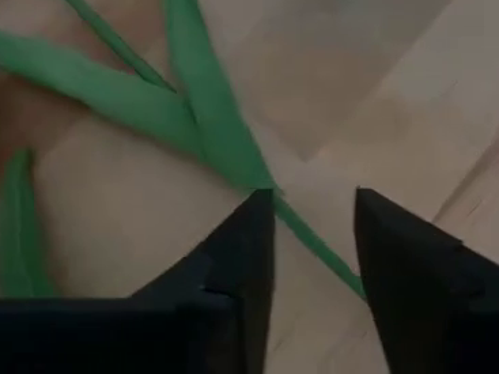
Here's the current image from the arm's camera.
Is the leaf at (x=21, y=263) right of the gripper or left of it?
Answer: left
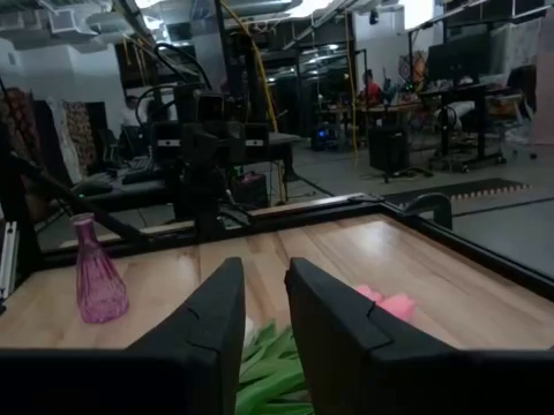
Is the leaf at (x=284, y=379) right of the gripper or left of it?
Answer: right
